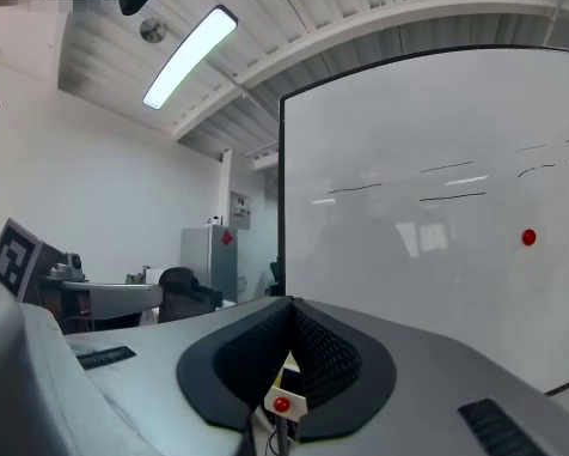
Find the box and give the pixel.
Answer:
(285, 380)

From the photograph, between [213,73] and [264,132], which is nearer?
[213,73]

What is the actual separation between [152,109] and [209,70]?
46.25 inches

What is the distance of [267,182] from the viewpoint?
13.480 ft

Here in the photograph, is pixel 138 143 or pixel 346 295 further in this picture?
pixel 138 143

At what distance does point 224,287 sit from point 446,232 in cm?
270.5

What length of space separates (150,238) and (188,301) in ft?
5.769

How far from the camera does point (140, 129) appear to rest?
2123 mm

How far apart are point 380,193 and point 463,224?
7.82 inches

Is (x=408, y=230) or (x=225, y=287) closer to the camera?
(x=408, y=230)

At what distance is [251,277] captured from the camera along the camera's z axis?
3548mm

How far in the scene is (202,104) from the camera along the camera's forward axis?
6.583ft

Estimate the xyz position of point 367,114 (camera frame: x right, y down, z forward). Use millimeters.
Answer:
(230, -311, 412)

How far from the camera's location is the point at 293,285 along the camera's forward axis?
0.484 metres

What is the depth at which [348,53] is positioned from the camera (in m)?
1.319

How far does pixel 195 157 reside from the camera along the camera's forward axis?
291.3cm

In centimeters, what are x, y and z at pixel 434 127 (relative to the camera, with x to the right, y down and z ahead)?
(36.8, -23.7, 31.8)

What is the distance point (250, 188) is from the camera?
3.687 meters
